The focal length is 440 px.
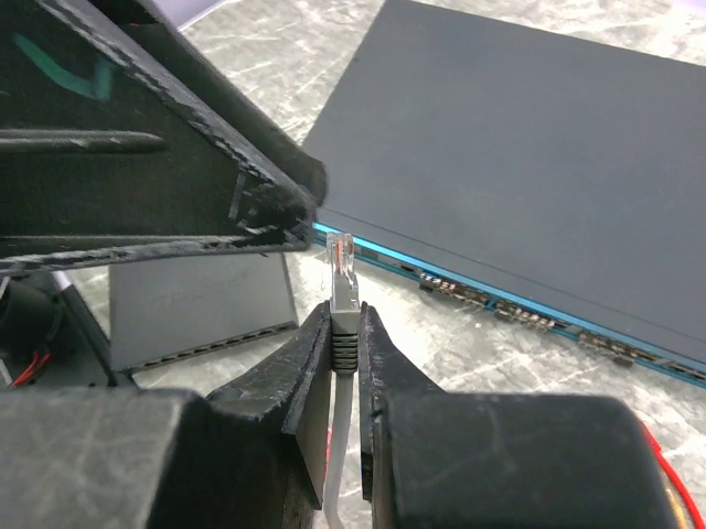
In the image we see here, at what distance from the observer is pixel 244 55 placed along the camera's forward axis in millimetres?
521

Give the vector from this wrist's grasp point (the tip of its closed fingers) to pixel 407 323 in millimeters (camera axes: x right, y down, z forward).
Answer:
(45, 35, 230)

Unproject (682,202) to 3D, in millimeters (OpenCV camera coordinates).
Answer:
(266, -50, 355)

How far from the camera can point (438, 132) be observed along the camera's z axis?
0.40m

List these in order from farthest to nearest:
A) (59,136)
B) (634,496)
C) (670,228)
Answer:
(670,228)
(59,136)
(634,496)

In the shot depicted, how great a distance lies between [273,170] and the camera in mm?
94

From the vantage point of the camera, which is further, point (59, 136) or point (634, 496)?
point (59, 136)

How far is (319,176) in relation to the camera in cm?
13.2

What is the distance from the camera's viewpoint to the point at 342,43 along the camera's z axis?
515 mm

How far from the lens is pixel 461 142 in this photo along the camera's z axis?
0.40 metres

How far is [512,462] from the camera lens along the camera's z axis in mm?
31

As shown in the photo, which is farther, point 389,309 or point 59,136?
point 389,309

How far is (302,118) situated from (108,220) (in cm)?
41.3

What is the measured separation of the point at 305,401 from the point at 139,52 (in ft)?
0.24

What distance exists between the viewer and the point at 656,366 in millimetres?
342

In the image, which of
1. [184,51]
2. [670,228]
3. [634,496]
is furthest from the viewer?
[670,228]

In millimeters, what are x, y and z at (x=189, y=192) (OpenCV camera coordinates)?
(-36, -15, 91)

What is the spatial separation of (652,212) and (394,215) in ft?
0.70

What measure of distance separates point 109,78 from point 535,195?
349 mm

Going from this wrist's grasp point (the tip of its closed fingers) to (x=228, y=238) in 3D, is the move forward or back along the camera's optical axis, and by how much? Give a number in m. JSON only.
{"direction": "back", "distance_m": 0.053}

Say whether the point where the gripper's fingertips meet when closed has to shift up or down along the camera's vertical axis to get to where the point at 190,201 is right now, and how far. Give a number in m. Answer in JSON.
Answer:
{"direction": "up", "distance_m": 0.031}

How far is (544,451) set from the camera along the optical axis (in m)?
0.03

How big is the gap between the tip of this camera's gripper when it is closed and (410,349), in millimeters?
232

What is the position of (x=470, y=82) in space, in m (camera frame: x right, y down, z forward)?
(0.107, -0.176, 0.423)

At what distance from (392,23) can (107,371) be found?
44.3 cm

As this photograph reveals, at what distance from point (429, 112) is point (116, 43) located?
1.201ft

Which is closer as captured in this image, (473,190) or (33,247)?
(33,247)
